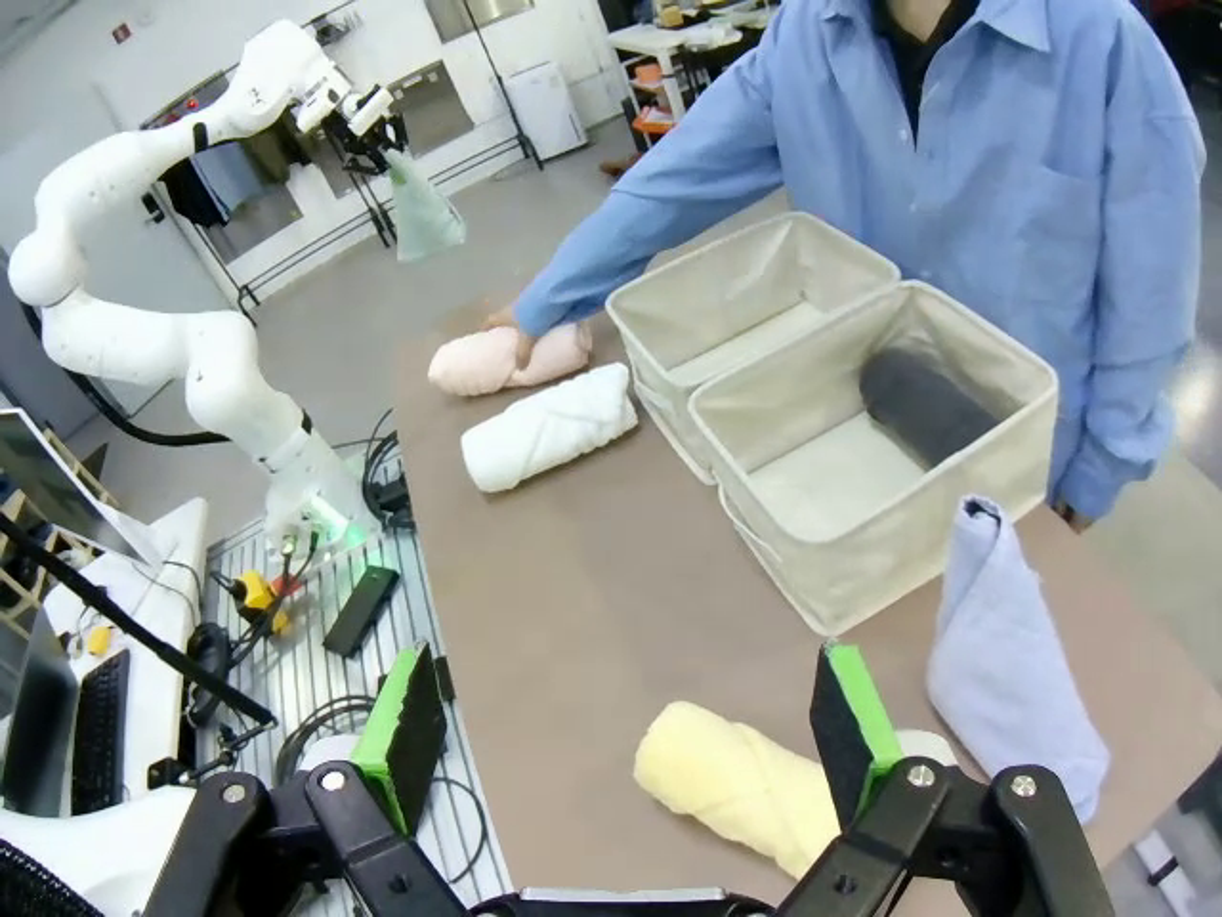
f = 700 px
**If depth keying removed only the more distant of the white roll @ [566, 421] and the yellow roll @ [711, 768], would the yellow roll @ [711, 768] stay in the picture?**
yes

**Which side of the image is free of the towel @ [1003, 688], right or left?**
left

